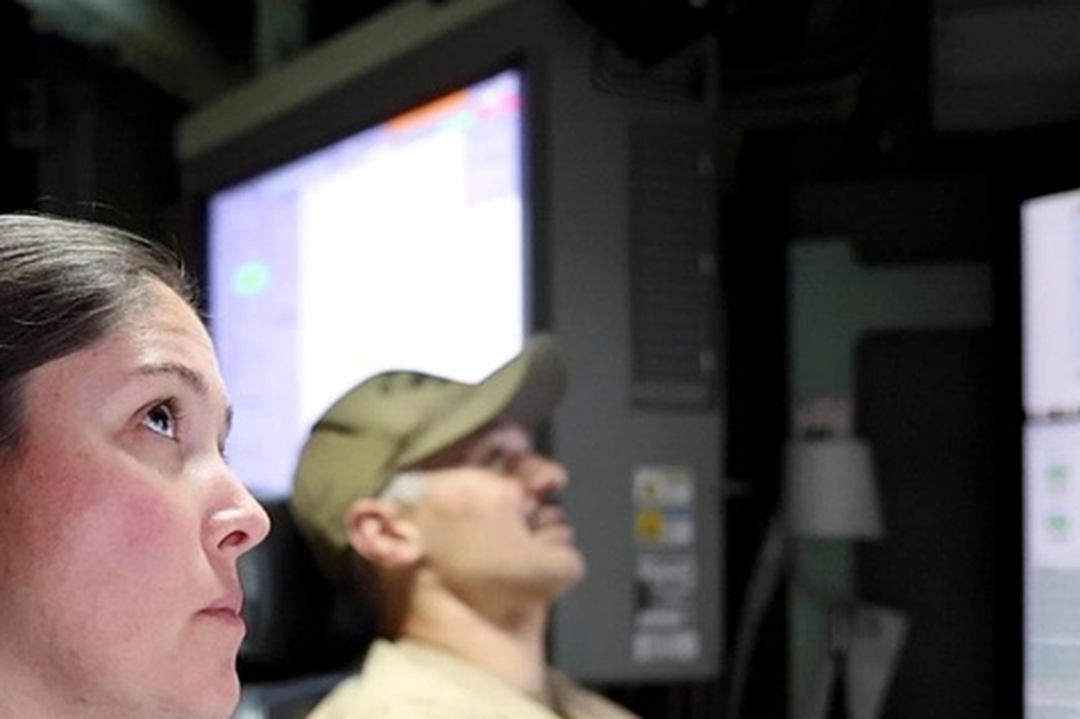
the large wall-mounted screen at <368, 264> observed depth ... 1.82 metres
